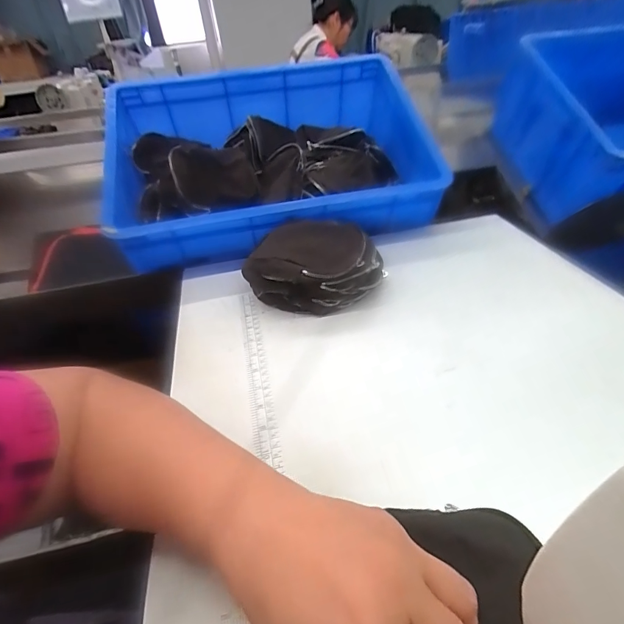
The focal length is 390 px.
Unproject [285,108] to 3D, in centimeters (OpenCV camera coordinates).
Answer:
(-5.4, -41.9, 80.6)

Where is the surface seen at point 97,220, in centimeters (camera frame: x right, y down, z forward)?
(-42.8, -18.2, 79.1)

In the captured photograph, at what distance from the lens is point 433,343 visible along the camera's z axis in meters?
0.468

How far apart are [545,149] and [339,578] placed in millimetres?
847

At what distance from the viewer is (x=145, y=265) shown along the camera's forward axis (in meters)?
0.625

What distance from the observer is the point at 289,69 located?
2.298 feet

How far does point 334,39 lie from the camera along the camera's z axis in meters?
2.141

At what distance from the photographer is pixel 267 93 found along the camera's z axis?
29.74 inches

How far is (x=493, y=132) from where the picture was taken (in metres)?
0.866

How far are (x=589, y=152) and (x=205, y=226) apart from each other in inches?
25.53

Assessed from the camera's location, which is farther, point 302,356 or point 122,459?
point 302,356

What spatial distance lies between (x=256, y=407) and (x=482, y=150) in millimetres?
824

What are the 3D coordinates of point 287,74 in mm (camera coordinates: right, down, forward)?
(-45, -433, 712)

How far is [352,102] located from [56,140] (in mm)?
632

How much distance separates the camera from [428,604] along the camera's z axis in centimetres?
17.7

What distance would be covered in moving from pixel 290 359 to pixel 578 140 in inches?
25.22

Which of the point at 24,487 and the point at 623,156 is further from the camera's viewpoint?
the point at 623,156

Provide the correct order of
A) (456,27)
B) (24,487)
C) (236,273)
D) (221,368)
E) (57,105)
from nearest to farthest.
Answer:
(24,487) → (221,368) → (236,273) → (456,27) → (57,105)

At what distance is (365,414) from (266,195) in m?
0.400

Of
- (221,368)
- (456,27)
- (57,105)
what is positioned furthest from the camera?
(57,105)

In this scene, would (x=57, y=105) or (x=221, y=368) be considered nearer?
(x=221, y=368)

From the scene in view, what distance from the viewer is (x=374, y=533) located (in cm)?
19.6

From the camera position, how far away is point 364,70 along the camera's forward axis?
2.541ft
